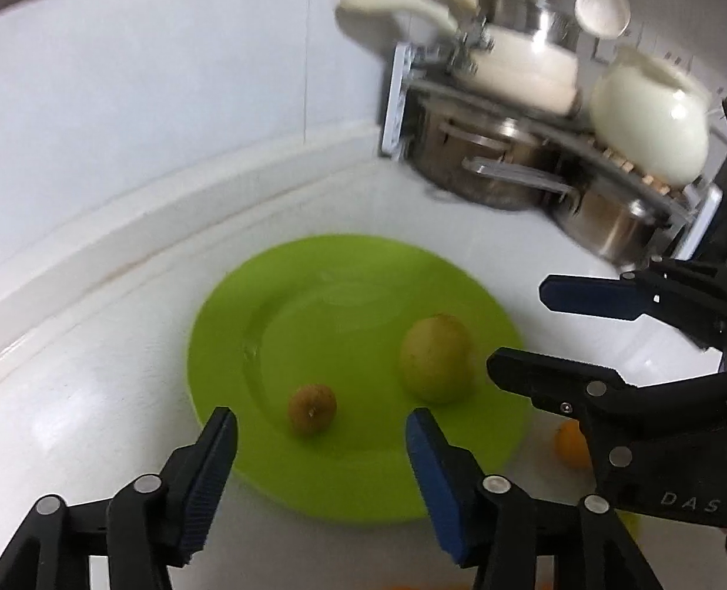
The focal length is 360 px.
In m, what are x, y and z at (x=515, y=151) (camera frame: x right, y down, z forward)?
(0.173, -0.162, 0.360)

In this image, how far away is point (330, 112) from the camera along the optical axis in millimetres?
389

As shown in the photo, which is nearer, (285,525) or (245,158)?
(285,525)

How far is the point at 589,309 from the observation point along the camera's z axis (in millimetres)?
150

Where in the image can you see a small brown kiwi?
[312,409]

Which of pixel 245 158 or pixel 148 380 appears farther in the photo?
pixel 245 158

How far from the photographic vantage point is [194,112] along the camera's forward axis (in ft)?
0.850

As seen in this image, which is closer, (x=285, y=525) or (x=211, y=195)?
(x=285, y=525)

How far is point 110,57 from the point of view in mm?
171

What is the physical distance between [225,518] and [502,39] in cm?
49.3

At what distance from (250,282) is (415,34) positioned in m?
0.429

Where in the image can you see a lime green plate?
(355, 289)

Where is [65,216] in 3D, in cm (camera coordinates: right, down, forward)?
(-23.0, -6.8, 20.7)

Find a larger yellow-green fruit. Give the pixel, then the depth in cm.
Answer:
(436,359), 19.0 cm

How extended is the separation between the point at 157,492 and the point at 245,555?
11.2 cm

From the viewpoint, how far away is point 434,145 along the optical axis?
406 millimetres

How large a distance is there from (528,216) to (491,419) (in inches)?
12.68

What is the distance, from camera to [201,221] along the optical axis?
12.32 inches

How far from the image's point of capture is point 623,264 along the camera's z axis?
38.9 centimetres

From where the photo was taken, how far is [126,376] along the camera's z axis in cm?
19.8
